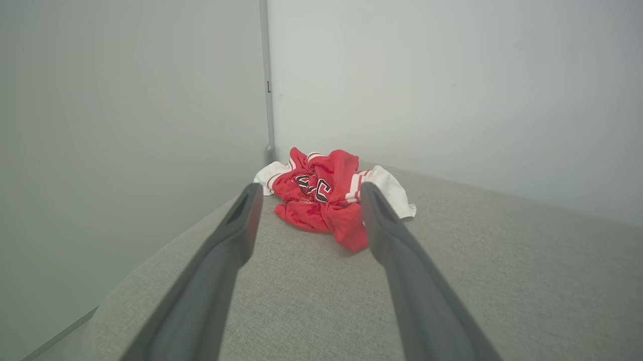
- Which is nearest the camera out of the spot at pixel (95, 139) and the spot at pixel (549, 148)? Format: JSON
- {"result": "spot at pixel (95, 139)"}
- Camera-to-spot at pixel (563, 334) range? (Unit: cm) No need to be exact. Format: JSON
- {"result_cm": 21}
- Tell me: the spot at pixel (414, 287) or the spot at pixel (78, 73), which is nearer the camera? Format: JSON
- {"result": "spot at pixel (414, 287)"}
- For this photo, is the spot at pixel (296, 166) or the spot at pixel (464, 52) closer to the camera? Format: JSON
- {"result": "spot at pixel (296, 166)"}
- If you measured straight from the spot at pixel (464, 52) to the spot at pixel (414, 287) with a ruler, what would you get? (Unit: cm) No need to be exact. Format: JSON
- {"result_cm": 66}
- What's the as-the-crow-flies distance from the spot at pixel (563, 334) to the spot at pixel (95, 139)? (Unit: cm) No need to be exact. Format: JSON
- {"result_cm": 74}
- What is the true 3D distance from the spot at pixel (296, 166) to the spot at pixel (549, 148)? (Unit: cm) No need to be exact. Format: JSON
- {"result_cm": 58}
